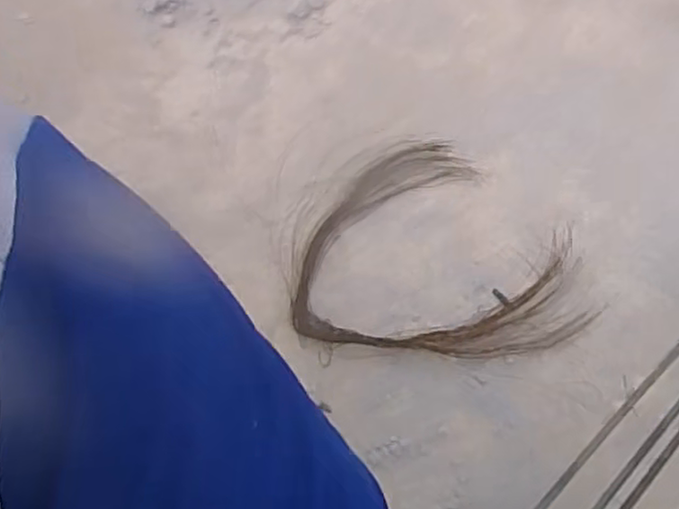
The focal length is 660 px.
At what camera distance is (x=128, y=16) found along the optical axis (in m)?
1.259

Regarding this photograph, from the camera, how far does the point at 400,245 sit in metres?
1.034

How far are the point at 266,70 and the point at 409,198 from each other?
0.376 metres

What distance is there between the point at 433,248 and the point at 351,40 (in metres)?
0.514

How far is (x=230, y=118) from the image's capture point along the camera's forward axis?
3.827 feet

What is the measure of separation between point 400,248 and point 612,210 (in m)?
0.366

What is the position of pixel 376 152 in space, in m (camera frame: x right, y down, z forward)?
(0.064, -0.176, 1.140)

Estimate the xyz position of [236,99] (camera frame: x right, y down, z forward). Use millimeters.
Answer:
(-184, -277, 1190)

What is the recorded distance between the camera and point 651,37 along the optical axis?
1.303m

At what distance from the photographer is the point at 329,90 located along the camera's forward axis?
1.222 m

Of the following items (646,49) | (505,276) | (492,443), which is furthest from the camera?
(646,49)

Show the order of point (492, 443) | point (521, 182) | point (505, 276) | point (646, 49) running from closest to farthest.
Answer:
1. point (492, 443)
2. point (505, 276)
3. point (521, 182)
4. point (646, 49)

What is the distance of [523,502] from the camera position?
0.862 meters

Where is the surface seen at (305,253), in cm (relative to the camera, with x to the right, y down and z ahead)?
(-5.2, -0.2, 101.9)

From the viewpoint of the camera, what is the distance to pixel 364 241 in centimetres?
103.5

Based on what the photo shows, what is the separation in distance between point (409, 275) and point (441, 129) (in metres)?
0.316

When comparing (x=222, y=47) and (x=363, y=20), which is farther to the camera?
(x=363, y=20)

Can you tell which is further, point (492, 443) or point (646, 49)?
point (646, 49)

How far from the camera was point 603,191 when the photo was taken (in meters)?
1.104

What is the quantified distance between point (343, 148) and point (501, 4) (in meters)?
0.551

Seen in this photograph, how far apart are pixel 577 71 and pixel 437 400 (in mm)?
731

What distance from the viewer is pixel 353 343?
0.941 m

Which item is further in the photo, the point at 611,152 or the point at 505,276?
the point at 611,152
